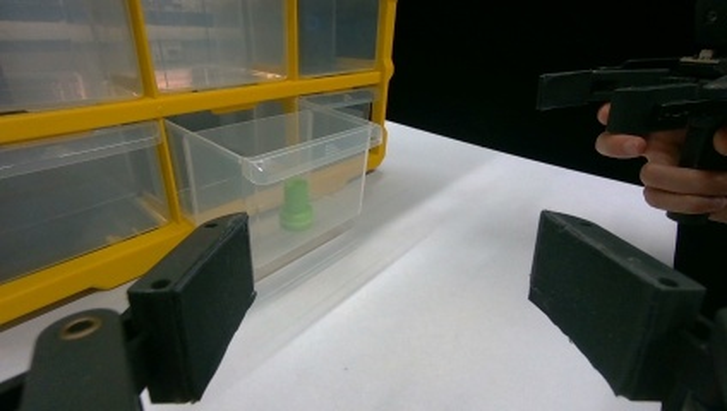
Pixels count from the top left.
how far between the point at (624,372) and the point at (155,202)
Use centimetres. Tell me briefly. I'd say 28.5 cm.
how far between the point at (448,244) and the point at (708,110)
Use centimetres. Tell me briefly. I'd say 19.6 cm.
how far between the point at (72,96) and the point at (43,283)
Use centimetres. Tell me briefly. I'd say 11.3 cm.
